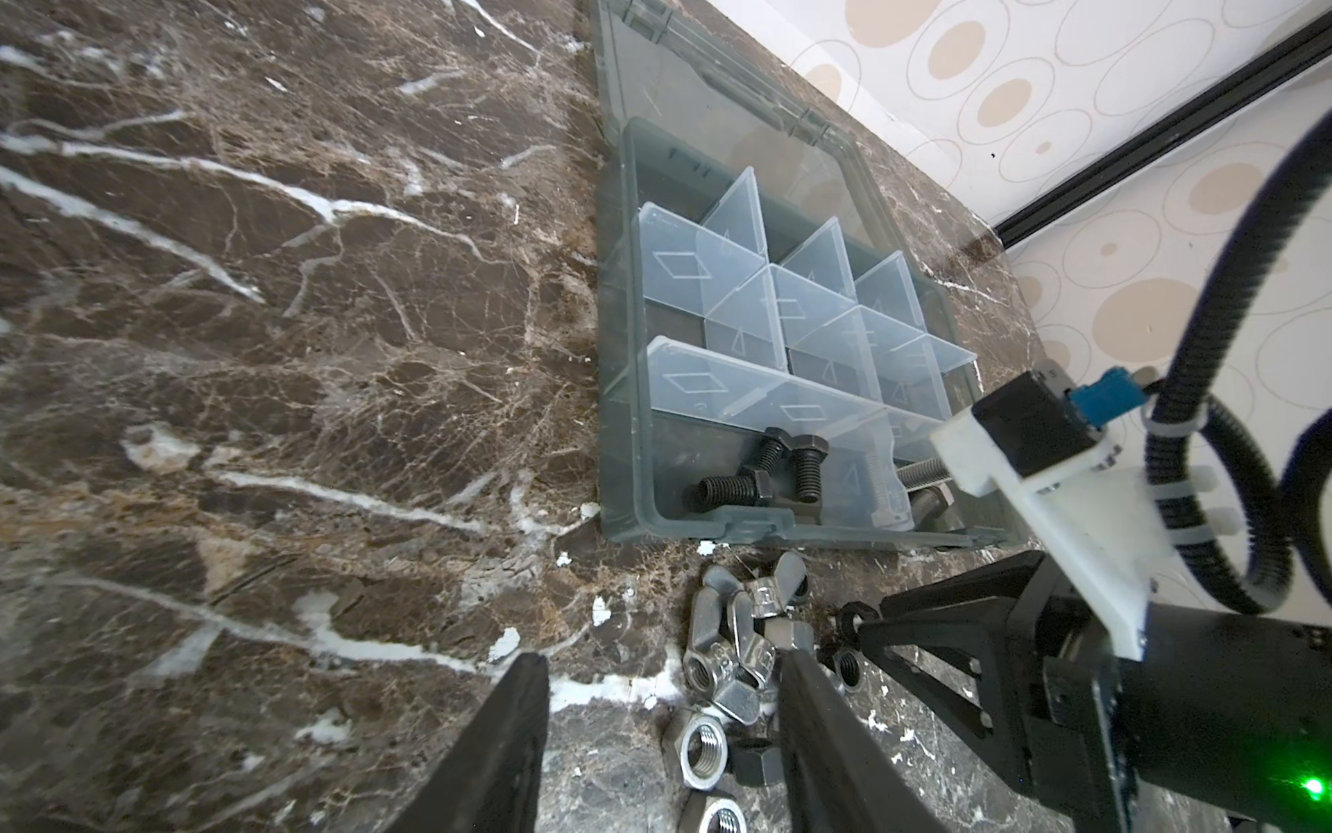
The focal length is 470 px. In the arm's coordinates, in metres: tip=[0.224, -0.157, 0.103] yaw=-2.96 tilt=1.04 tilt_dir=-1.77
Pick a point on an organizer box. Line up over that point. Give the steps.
Organizer box: at (619, 432)
Where the gripper would land: (508, 678)
Offset right in the image ≈ 0.025 m
Offset up in the image ≈ 0.084 m
Image right, in the arm's axes = (cos(yaw), sin(yaw)) = (cos(-2.96), sin(-2.96)) = (-0.984, -0.181)
Image up, in the arm's axes = (-sin(yaw), cos(yaw)) = (0.181, -0.984)
Move = offset right × image right + offset up × image up = 0.025 × (-0.984, -0.181) + 0.084 × (0.181, -0.984) = (-0.009, -0.087) m
New position = tip + move = (0.224, -0.157) + (-0.009, -0.087) = (0.215, -0.244) m
Length of the move = √((-0.009)² + (-0.087)²) = 0.087 m
Lined up already (within 0.02 m)? 0.087 ≥ 0.02, so no
